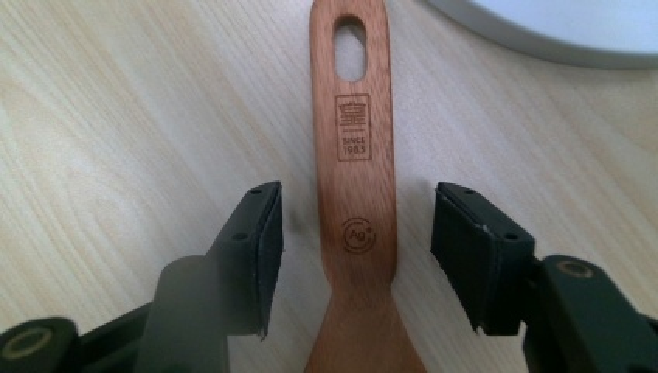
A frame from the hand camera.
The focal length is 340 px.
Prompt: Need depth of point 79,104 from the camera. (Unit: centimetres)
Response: It's roughly 11.2 centimetres from the lens.

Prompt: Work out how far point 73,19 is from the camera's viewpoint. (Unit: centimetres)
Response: 11.0 centimetres from the camera.

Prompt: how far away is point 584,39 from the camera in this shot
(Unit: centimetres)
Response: 9.2 centimetres or so.

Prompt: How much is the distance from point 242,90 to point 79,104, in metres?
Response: Looks like 0.056 metres.

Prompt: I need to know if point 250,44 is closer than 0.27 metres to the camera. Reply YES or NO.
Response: YES.

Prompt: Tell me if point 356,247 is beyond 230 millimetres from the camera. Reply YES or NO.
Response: NO.

